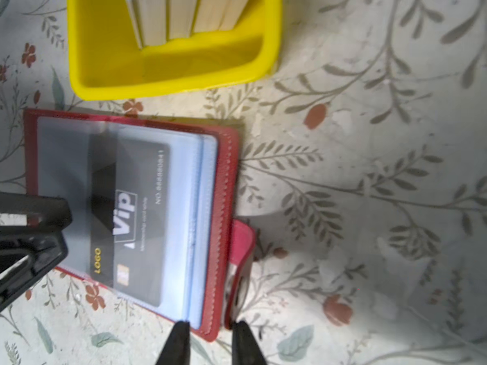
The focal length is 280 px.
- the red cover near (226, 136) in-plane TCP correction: Right: 0.3 inches, up: 1.8 inches.
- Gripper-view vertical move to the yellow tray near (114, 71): Up.
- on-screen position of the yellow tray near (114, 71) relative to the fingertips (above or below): Above.
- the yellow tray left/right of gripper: Left.
